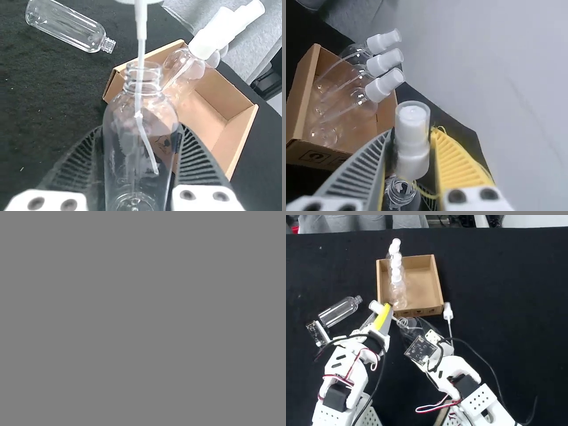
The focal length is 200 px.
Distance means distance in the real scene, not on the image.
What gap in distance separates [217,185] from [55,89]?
0.188 metres

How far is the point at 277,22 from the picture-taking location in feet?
1.507

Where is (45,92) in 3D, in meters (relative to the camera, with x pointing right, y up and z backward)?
(-0.097, 0.011, -0.211)

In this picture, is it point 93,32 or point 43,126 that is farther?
point 93,32

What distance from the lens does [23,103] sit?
195 millimetres

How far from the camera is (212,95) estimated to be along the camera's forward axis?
0.306 meters

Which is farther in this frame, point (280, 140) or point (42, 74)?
point (280, 140)

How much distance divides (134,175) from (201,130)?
0.178 meters

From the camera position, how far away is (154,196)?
0.132 meters

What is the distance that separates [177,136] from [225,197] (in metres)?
0.049

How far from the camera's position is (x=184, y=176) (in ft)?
0.304

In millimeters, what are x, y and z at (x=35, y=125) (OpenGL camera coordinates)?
(-97, -21, -189)

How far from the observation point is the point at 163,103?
0.120m

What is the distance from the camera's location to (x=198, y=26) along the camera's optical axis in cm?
59.0

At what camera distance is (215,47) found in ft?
0.588

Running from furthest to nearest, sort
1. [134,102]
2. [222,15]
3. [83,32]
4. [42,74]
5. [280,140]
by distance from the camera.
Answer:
1. [280,140]
2. [83,32]
3. [42,74]
4. [222,15]
5. [134,102]

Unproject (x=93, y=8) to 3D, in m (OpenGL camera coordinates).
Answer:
(-0.073, 0.156, -0.330)

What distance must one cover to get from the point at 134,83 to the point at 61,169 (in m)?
0.058

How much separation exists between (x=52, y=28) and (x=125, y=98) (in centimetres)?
18.7

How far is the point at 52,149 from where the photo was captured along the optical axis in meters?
0.184

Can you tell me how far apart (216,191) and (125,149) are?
5.5 centimetres

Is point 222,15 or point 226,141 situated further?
point 226,141

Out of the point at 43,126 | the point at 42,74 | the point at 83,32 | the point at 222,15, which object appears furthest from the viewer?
the point at 83,32
